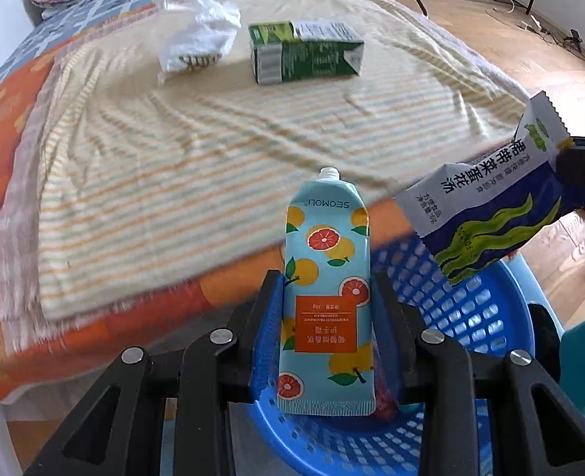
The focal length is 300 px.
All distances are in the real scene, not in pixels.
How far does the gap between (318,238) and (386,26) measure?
0.39 meters

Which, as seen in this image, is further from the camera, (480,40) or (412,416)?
(480,40)

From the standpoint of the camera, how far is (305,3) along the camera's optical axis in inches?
14.60

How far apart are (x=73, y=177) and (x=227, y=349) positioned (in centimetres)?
23.0

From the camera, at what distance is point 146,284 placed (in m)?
0.17

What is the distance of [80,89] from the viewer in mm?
270

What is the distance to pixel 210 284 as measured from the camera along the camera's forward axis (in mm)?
179

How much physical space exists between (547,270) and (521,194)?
0.60m

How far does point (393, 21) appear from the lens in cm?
35.1

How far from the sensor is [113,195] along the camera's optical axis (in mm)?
203

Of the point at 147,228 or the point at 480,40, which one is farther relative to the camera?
the point at 480,40

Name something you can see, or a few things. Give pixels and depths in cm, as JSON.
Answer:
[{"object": "blue perforated basket", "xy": [470, 314], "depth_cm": 28.4}, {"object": "green carton", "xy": [306, 51], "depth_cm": 23.7}, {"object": "crumpled white plastic bag", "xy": [197, 37], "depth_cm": 23.8}]

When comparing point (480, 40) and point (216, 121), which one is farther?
point (480, 40)

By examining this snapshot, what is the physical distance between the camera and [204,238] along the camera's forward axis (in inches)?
7.50

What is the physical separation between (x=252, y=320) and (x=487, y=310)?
0.882 ft

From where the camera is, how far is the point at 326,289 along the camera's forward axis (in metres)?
0.12

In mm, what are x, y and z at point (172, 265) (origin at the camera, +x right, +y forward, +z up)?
(-77, 182, -19)

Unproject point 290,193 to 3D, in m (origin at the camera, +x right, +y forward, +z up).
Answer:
(-0.001, 0.205, 0.030)
